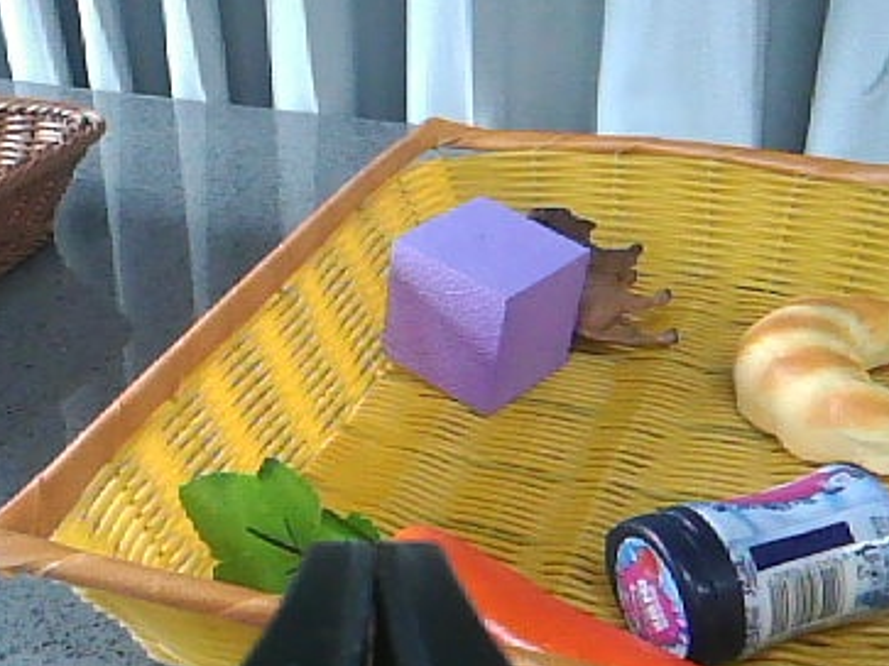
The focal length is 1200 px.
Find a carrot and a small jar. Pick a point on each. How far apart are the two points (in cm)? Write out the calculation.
Carrot: at (522, 615), depth ~ 33.6 cm
Small jar: at (726, 579), depth ~ 34.9 cm
Gap in the image plane ~ 6.1 cm
Depth gap = 34.9 - 33.6 = 1.3 cm
Distance = sqrt(gap in the image plane**2 + depth gap**2) = sqrt(6.1**2 + 1.3**2) = 6.2 cm
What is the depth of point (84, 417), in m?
0.516
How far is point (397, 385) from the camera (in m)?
0.521
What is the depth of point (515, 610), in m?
0.337
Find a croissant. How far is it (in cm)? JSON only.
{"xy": [806, 390], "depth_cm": 45.5}
